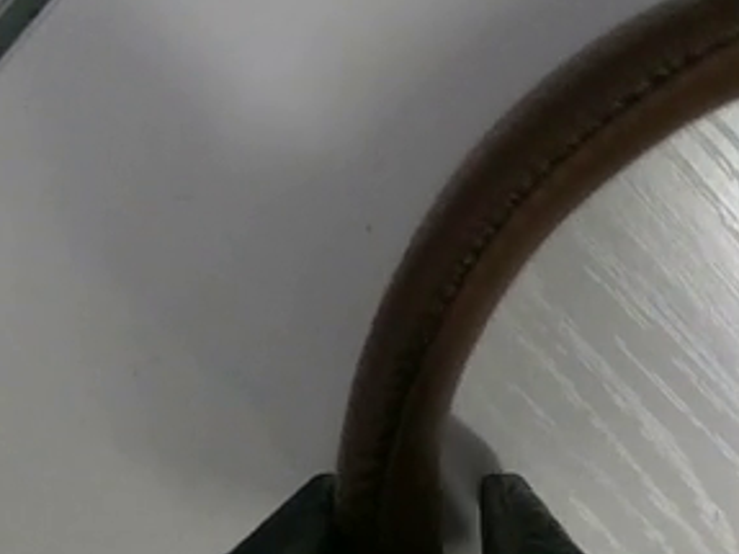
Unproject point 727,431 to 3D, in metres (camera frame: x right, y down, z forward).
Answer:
(0.053, 0.023, 0.143)

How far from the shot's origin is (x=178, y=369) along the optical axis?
0.14 m

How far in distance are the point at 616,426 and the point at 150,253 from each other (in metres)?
0.07

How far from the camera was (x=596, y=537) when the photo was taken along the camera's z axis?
0.15 m

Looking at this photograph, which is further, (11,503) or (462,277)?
(11,503)

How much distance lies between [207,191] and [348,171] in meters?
0.02

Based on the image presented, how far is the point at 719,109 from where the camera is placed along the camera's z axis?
13.4cm

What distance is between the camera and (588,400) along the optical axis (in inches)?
5.64

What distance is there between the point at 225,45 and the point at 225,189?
19mm

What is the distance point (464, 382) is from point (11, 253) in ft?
0.21

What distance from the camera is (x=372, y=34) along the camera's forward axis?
0.14m

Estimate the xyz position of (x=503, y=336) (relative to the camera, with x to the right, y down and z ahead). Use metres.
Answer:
(0.019, 0.008, 0.142)

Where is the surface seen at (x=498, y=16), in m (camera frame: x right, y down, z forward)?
(0.017, -0.033, 0.133)

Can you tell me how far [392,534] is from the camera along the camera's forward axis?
0.13 m

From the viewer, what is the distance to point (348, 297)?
142 mm

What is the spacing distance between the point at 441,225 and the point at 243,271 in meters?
0.03

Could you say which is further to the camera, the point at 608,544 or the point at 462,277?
the point at 608,544

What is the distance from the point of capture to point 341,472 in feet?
0.43

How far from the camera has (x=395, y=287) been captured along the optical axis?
0.13 meters

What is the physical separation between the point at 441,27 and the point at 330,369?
4.9 centimetres
